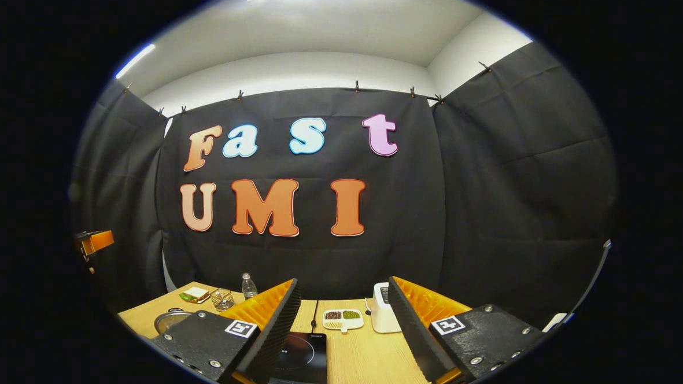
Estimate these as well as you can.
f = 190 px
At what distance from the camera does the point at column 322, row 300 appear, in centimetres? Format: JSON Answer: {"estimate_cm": 71.9}
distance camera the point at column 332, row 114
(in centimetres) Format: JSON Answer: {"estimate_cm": 98.7}
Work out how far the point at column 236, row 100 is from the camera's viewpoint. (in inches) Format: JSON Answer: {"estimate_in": 39.4}
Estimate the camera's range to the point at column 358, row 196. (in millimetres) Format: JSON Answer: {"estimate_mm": 900}
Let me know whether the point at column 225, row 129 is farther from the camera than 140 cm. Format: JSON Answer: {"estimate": false}
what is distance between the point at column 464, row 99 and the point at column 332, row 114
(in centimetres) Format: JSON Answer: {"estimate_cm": 80.3}
